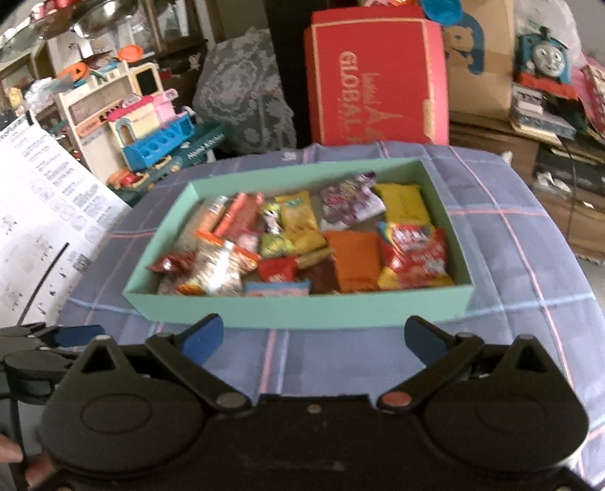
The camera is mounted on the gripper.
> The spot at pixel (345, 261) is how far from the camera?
12.0 in
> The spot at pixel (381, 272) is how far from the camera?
10.8 in
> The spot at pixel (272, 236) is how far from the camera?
13.5 in
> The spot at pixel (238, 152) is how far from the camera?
45.6 in
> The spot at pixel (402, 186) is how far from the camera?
15.4 in
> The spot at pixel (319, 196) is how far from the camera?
17.0 in
